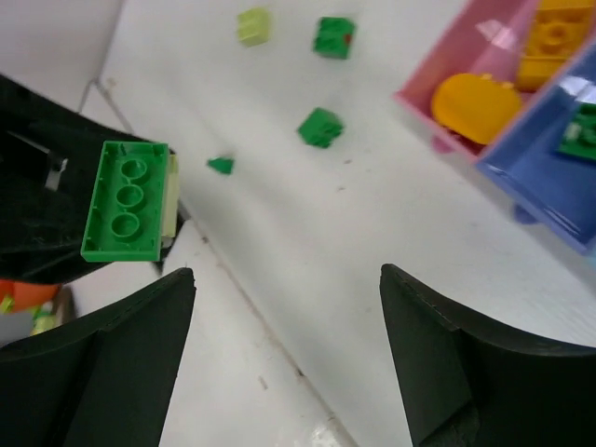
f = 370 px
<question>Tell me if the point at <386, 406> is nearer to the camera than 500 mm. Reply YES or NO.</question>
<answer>YES</answer>
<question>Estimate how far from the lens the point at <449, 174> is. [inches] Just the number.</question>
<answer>11.9</answer>
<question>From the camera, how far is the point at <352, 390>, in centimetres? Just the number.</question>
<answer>36.4</answer>
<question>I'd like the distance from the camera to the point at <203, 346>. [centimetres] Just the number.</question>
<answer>50.3</answer>
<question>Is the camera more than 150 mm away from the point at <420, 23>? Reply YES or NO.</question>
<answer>YES</answer>
